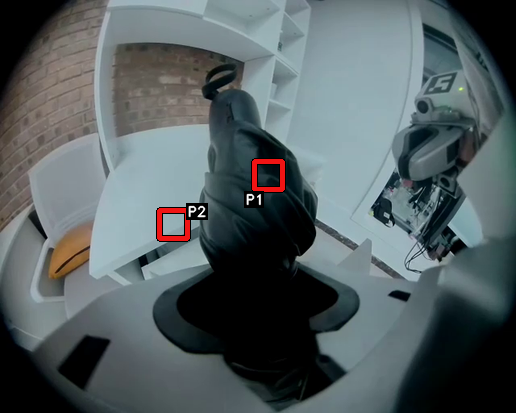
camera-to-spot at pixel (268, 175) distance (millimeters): 75
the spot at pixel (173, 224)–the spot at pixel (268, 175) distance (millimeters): 154
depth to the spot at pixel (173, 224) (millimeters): 151
